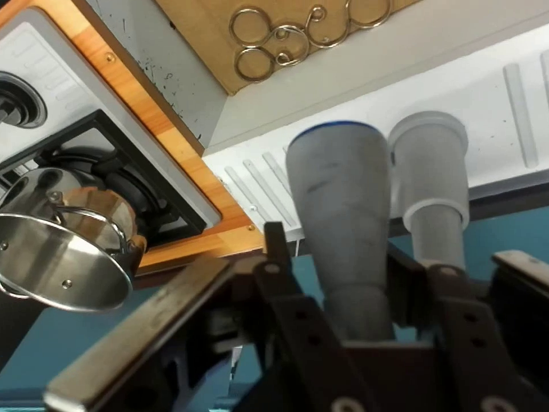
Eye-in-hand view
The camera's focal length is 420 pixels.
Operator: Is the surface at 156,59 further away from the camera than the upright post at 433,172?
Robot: yes
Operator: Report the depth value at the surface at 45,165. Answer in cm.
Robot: I'd say 33.8 cm.
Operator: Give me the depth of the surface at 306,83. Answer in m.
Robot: Close to 0.347 m.
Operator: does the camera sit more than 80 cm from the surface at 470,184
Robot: no
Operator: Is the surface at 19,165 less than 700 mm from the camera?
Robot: yes
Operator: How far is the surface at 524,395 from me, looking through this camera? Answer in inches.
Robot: I'd say 3.0 in.
